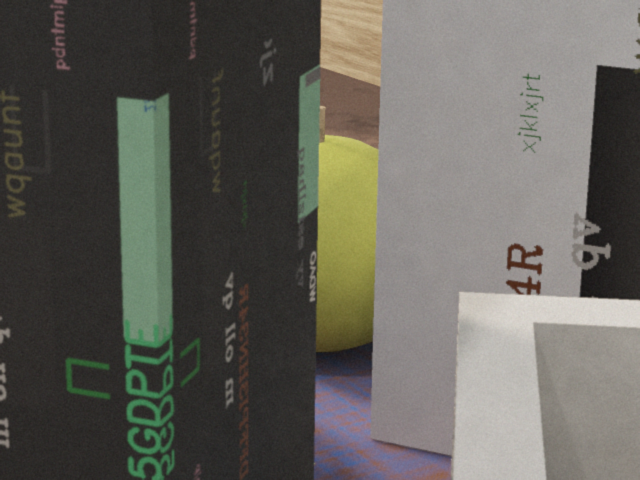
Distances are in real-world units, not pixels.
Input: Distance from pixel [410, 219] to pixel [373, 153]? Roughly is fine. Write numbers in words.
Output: Sixty-eight millimetres
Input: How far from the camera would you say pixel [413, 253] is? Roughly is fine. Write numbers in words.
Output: Three hundred eighty-eight millimetres
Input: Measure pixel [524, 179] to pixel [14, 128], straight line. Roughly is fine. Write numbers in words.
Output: One hundred sixty-three millimetres
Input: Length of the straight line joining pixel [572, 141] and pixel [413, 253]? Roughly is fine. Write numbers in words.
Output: Fifty-one millimetres
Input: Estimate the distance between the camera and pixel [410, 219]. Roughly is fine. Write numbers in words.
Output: Three hundred eighty-six millimetres
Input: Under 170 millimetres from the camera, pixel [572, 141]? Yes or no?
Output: No
